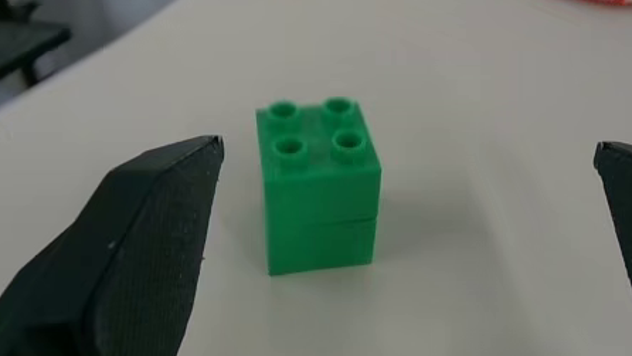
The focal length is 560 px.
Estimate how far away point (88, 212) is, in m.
0.07
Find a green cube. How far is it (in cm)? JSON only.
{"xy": [320, 185], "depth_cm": 13.8}
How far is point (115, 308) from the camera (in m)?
0.06
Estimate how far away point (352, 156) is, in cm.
13.9
